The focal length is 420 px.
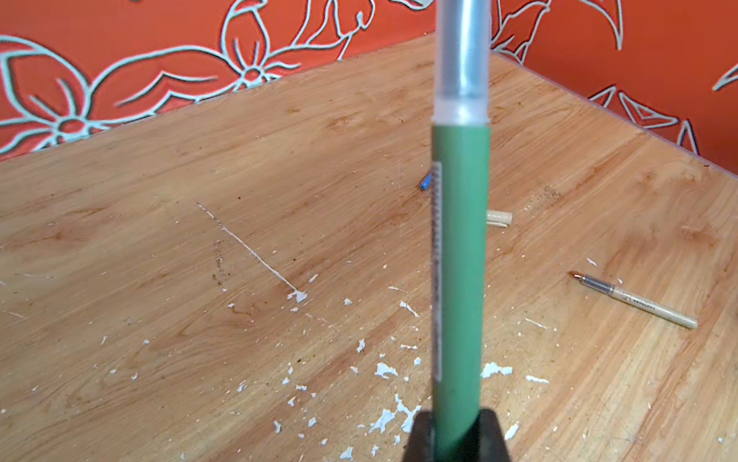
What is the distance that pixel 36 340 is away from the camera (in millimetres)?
404

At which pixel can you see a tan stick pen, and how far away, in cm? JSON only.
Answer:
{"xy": [633, 300], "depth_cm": 37.3}

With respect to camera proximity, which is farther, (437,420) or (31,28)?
(31,28)

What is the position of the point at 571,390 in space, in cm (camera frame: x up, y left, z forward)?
(-12.4, -17.0, 32.9)

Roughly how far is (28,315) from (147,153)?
0.696ft

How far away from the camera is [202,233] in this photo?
47.3cm

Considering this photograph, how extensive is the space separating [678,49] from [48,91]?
0.862 m

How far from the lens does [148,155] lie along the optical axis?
564 millimetres

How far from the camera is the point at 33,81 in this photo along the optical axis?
565 millimetres

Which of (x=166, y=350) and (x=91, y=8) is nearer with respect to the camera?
(x=166, y=350)

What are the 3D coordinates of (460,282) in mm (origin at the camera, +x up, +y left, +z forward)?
(-9, -19, 82)

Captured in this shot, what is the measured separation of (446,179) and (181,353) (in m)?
0.361

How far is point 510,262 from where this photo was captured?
16.58 inches

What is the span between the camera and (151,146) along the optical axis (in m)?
0.577

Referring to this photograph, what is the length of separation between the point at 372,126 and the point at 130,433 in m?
0.405

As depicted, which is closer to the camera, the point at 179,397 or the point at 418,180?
the point at 179,397

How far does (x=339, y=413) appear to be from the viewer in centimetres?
34.0

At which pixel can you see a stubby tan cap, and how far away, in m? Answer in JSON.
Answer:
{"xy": [500, 219], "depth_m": 0.451}

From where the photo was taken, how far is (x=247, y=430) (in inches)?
13.38
